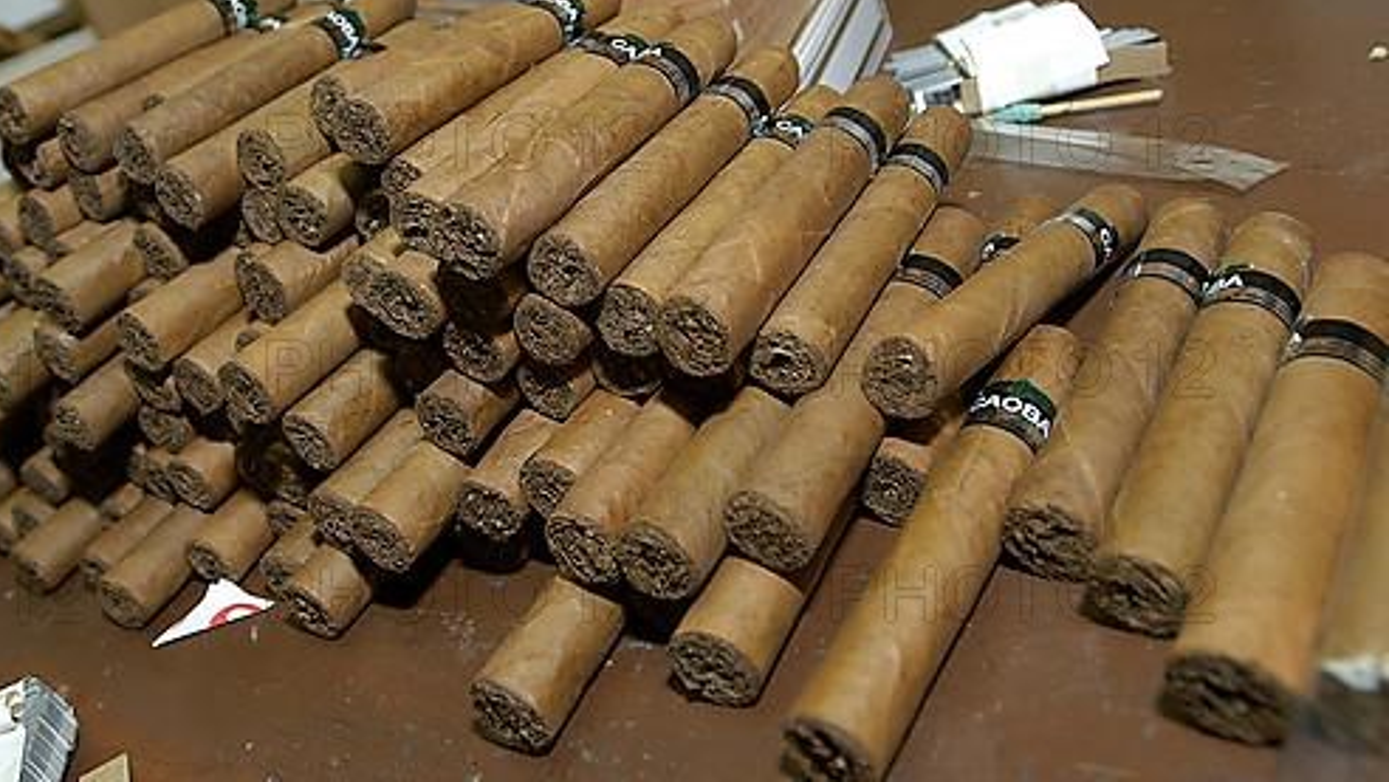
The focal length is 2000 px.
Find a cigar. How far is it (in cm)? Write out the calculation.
Position in the image: (1285, 515)
Edges: (1223, 735), (1370, 255)
Apparent size = √((1370 - 1223)² + (735 - 255)²) = 502 px
True size ≈ 7.7 cm
Depth = focal length × true size / apparent size = 2000 × 7.7 / 502 = 30.7 cm
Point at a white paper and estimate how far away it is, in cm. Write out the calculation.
Position in the image: (215, 611)
Edges: (153, 645), (269, 599)
Apparent size = √((269 - 153)² + (645 - 599)²) = 125 px
True size ≈ 2.6 cm
Depth = focal length × true size / apparent size = 2000 × 2.6 / 125 = 41.6 cm
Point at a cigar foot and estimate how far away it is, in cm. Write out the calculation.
Position in the image: (1226, 698)
Edges: (1167, 676), (1288, 721)
Apparent size = √((1288 - 1167)² + (721 - 676)²) = 129 px
True size ≈ 1.9 cm
Depth = focal length × true size / apparent size = 2000 × 1.9 / 129 = 29.5 cm
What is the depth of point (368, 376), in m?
0.402
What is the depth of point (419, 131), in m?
0.391
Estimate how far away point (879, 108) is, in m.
0.419
